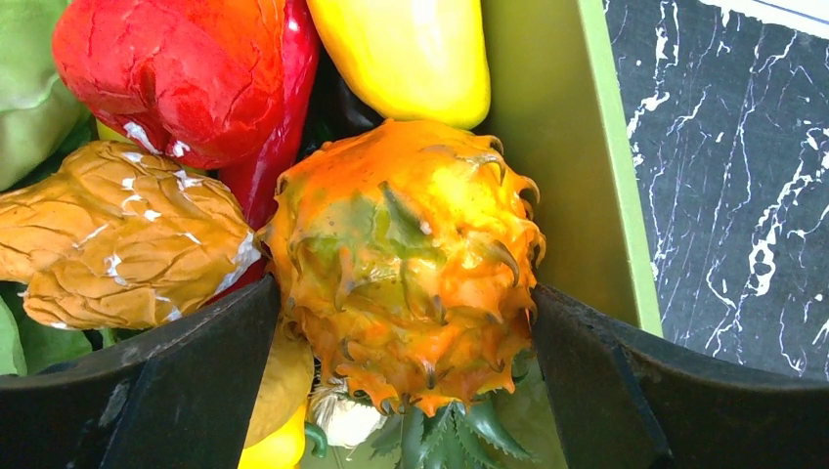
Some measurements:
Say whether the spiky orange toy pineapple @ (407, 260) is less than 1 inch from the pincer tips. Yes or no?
no
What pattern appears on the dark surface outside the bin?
It has a marble-like pattern of irregular white veins.
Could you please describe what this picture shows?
Two dark gripper fingers are positioned on either side of a spiky orange fruit-like object above a green bin holding assorted artificial-looking produce.
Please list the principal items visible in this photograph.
Spiky orange fruit, peppers, wrinkled tan item, green leaves, green bin, gripper fingers
